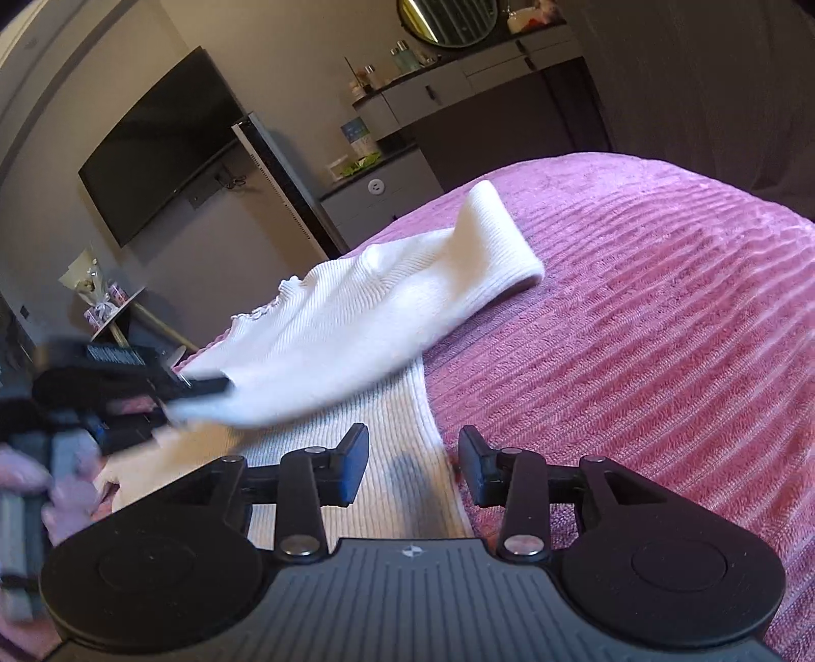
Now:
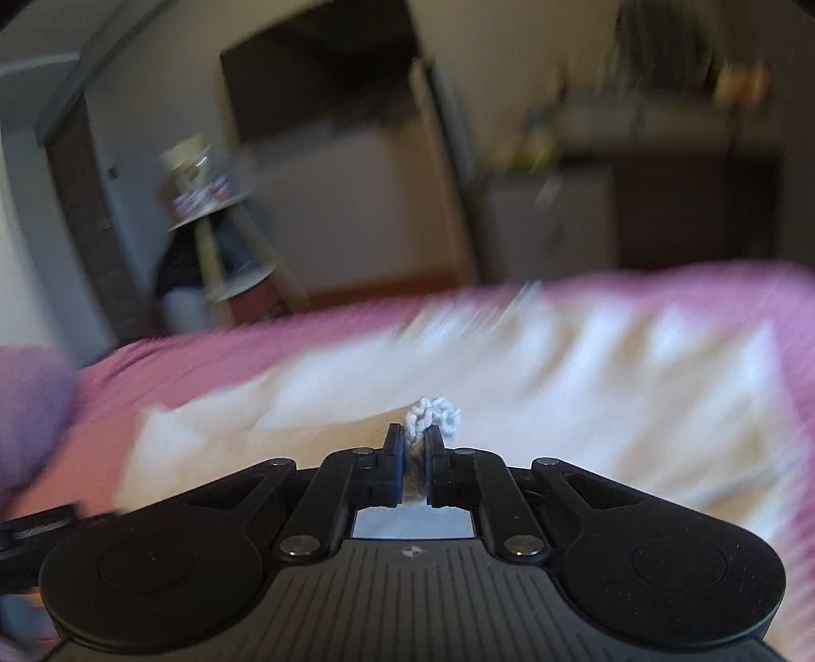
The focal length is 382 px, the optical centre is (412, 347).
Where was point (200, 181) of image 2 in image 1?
[98, 291]
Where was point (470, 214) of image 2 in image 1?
[325, 233]
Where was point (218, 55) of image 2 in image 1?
[77, 173]
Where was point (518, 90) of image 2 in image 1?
[331, 110]
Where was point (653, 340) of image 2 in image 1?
[359, 271]
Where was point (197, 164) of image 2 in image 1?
[92, 277]
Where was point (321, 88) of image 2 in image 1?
[170, 173]
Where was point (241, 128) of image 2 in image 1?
[117, 232]
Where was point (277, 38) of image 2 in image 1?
[122, 142]
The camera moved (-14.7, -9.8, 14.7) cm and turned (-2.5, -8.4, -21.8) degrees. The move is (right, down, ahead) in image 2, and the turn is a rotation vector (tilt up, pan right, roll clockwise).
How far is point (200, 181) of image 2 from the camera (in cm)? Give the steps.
In image 1: (98, 291)
Lens distortion: too large to triangulate
Estimated depth ≈ 147.8 cm
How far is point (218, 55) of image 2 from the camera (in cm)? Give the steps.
In image 1: (77, 173)
Lens distortion: too large to triangulate
Estimated depth ≈ 134.3 cm
